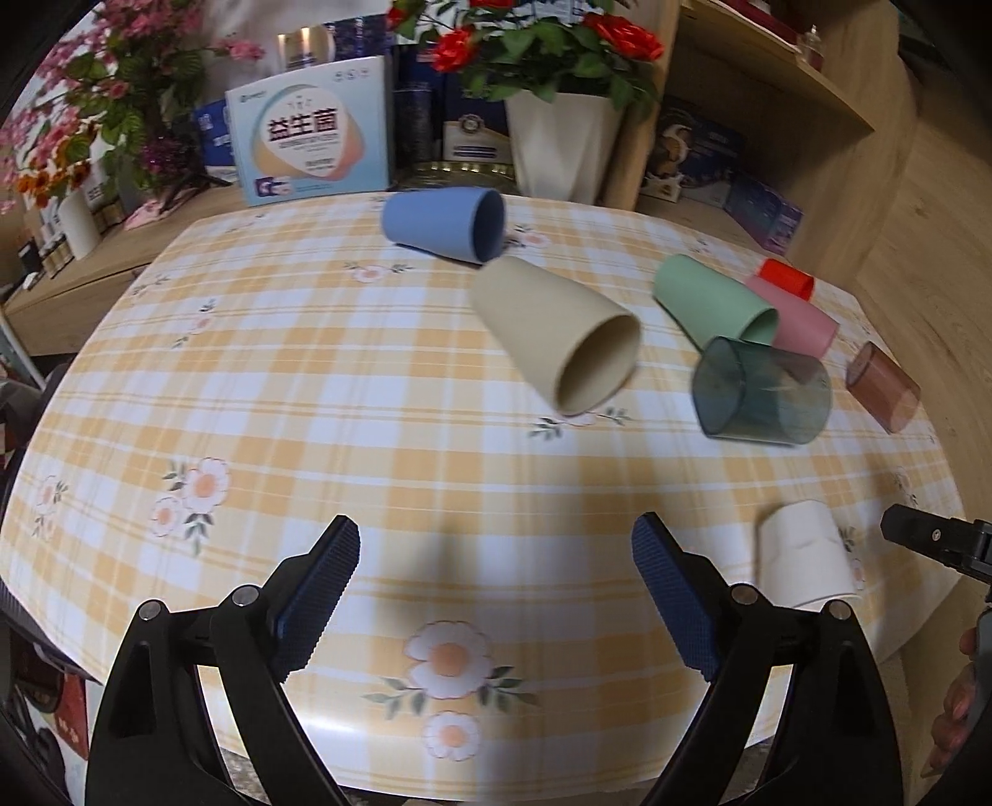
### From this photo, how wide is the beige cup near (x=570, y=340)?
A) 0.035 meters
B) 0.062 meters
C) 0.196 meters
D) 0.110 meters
B

